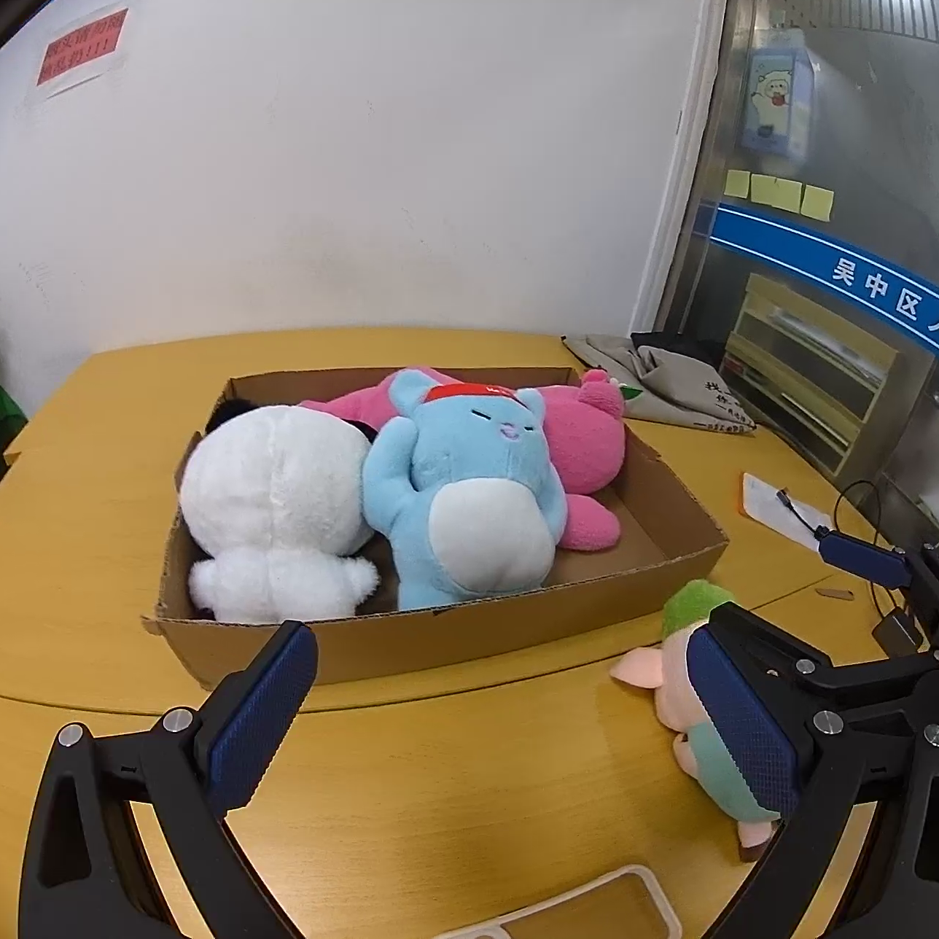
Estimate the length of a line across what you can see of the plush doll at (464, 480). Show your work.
Real size ~ 14.3 cm
Endpoints: (363, 498), (552, 465)
Apparent size = sqrt((552 - 363)**2 + (498 - 465)**2) = 192 px
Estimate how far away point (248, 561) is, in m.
0.260
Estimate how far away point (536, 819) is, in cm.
22.8
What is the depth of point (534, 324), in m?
0.990
